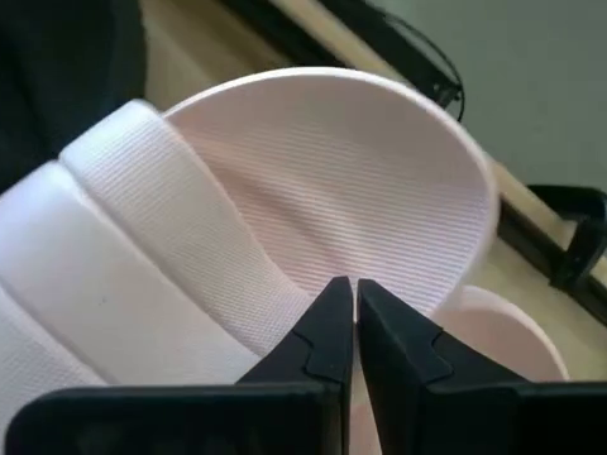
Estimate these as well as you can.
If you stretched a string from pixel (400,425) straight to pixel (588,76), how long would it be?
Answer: about 152.3 cm
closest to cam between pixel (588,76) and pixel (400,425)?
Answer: pixel (400,425)
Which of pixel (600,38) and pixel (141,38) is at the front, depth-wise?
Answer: pixel (141,38)
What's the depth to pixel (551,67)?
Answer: about 120.4 cm
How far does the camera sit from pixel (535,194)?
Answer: about 33.5 cm
